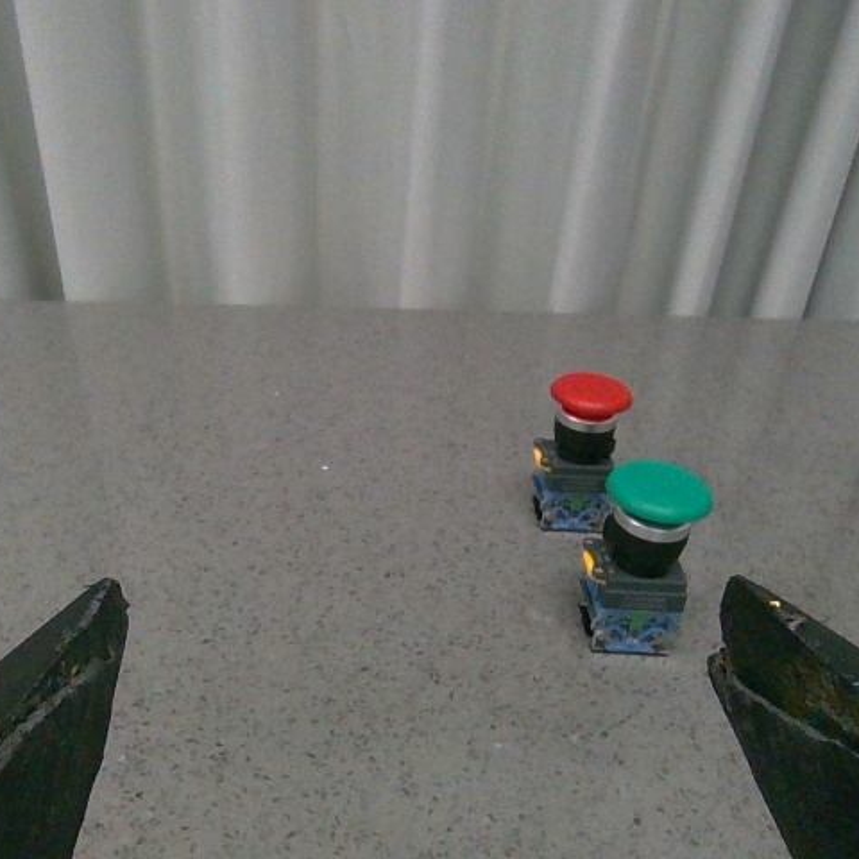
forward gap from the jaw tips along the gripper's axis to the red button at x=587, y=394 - 22.9cm.
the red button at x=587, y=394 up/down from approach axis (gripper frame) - Down 8.3cm.
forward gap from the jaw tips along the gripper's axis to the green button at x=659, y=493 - 13.6cm.
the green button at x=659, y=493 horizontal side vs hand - Right.
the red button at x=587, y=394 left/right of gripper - Right.
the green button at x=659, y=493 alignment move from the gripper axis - Right 10.5cm; down 7.6cm.
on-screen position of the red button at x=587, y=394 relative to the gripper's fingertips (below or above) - Above.
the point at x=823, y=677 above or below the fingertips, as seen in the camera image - Below.
